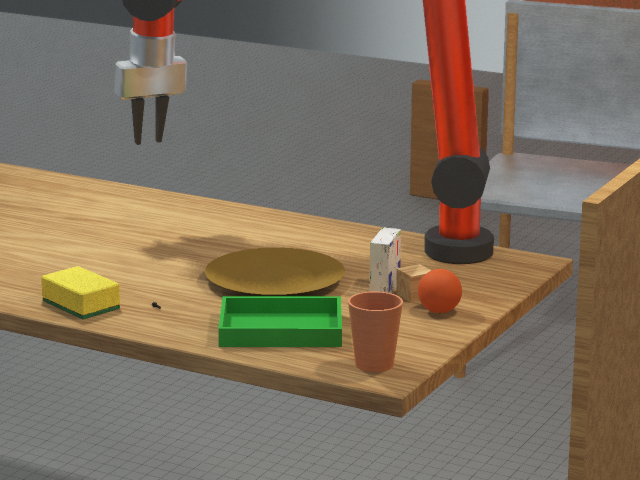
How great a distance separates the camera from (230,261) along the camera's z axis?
288.7 centimetres

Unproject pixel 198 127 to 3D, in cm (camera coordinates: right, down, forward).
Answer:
(-44.2, -40.9, 654.8)

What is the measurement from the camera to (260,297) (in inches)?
105.89

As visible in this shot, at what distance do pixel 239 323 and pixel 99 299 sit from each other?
21.5 centimetres

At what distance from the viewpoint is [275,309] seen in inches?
106.08

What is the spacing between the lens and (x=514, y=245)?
5.304 meters

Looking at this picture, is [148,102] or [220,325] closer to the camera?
[220,325]

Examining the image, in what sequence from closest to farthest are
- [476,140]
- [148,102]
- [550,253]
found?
[476,140], [550,253], [148,102]

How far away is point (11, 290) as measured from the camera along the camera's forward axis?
2.795 m

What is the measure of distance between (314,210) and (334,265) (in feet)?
9.044

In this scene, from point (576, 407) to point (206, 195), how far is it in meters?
3.570

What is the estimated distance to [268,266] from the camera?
9.490 ft

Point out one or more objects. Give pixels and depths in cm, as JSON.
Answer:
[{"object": "cup", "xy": [375, 329], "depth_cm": 246.3}, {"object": "plate", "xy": [274, 271], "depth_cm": 287.0}]

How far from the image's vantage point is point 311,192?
579.6 cm

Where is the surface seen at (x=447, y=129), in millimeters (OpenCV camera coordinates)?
(203, -176, 2873)

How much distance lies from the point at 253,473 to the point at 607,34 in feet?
4.610

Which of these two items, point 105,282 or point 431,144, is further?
point 431,144

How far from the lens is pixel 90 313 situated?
2685 millimetres
